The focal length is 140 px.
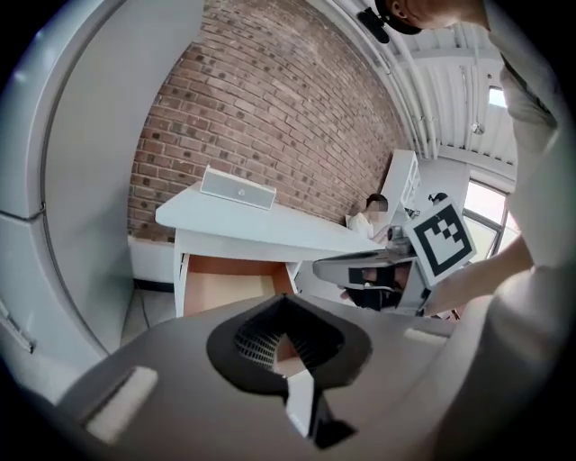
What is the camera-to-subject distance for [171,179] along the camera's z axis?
0.551 metres

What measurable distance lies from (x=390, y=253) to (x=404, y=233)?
32 millimetres

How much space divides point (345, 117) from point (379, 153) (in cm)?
72.7

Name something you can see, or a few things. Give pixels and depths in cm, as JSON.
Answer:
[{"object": "drawer", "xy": [226, 282], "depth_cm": 38.0}]

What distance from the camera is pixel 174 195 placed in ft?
1.930

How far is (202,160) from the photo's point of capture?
0.597 metres

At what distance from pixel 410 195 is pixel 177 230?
245.0 centimetres

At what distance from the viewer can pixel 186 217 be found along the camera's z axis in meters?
0.183

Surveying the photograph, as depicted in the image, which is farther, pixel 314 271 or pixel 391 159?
pixel 391 159

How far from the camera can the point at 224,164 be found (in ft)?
2.159

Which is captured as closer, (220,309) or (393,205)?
(220,309)

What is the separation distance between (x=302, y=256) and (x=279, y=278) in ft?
0.409

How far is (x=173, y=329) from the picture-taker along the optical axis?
0.050 m

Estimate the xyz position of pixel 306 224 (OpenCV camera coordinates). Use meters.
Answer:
(0.085, -0.022, 0.541)

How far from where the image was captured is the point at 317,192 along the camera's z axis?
105.4cm

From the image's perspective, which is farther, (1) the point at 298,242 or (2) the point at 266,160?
(2) the point at 266,160

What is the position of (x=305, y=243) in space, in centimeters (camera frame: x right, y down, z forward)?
(4.4, 2.9, 29.6)

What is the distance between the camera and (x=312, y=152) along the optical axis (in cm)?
88.7
